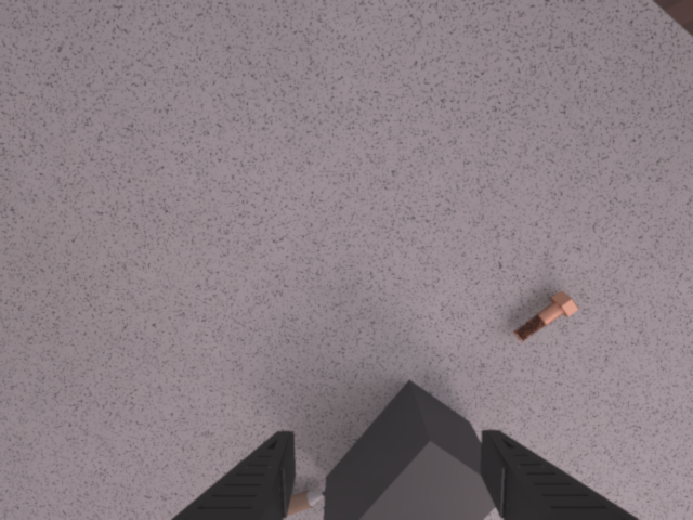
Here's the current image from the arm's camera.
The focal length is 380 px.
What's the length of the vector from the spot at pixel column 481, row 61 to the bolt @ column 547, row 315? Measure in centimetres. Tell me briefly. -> The distance is about 13.6 cm.
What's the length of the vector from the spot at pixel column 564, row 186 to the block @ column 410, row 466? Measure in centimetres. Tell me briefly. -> The distance is about 16.0 cm.
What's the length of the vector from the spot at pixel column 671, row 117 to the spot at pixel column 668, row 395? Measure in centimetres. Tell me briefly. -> The distance is about 15.9 cm.
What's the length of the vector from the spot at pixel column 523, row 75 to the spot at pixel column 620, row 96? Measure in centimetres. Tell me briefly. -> The distance is about 5.1 cm.
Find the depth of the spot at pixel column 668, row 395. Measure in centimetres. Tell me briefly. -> The depth is 22.4 cm.
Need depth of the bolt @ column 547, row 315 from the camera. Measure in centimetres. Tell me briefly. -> Its depth is about 20.3 cm.
